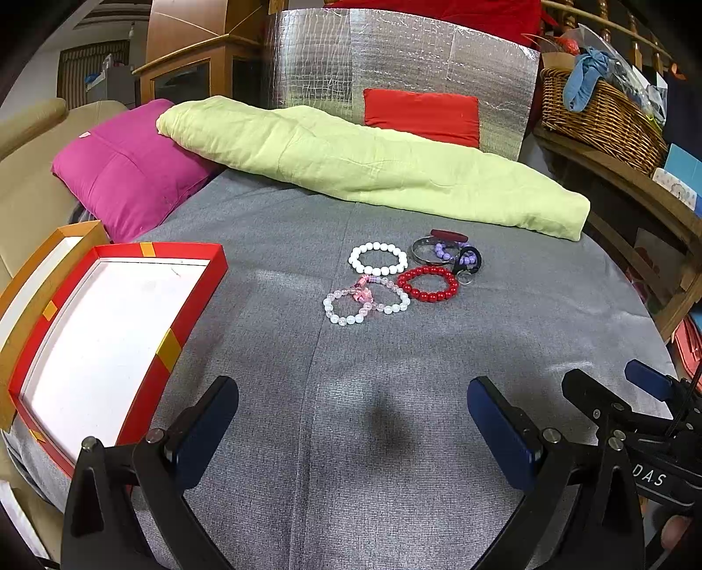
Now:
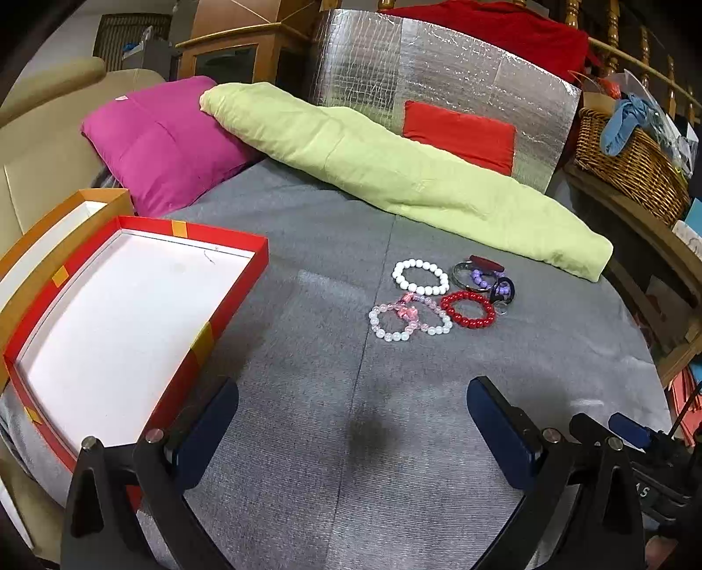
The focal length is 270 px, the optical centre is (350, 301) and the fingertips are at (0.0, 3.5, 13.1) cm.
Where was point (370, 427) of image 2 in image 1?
[323, 410]
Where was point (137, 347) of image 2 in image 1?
[117, 361]
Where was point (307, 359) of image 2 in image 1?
[262, 351]
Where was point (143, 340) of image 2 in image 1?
[122, 354]
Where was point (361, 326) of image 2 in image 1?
[316, 314]
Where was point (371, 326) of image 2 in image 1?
[325, 313]
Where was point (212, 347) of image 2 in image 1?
[179, 351]
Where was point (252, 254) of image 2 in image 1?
[208, 261]
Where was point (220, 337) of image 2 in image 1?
[186, 341]
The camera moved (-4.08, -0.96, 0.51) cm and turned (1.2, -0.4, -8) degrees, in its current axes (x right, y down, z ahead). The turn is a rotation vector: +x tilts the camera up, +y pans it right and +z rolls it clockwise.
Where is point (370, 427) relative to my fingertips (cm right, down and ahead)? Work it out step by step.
Same point in image 1: (323, 410)
Lens distortion: small
Without the rotation = (323, 410) rotated by (-1.2, 0.4, 8) degrees = (309, 412)
Shift in x = 309 − 370 = -61 px
Pixels from centre = 309 − 350 = -41 px
Depth = (focal length × move right − pixels from centre × move ahead) ÷ shift = (270 × (-4.08) − (-41) × 0.51) ÷ (-61) = (-1101.6 − (-20.91)) ÷ (-61) = -1080.69 ÷ (-61) = 17.7 cm
Right of the camera ≈ 1.4 cm
Down from the camera ≈ 9.0 cm
Offset = (right, down, depth) − fingertips = (1.4, 9.0, 17.7) − (0.0, 3.5, 13.1) = (1.4, 5.5, 4.6) cm
Between the fingers? no
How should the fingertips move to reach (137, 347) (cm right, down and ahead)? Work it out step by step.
Same point in image 1: (117, 361)
Lens distortion: too large to triangulate
Depth ≈ 16.8 cm
Right of the camera ≈ -17.5 cm
Down from the camera ≈ 3.8 cm
Offset = (right, down, depth) − fingertips = (-17.5, 3.8, 16.8) − (0.0, 3.5, 13.1) = (-17.5, 0.3, 3.7) cm
Between the fingers? no
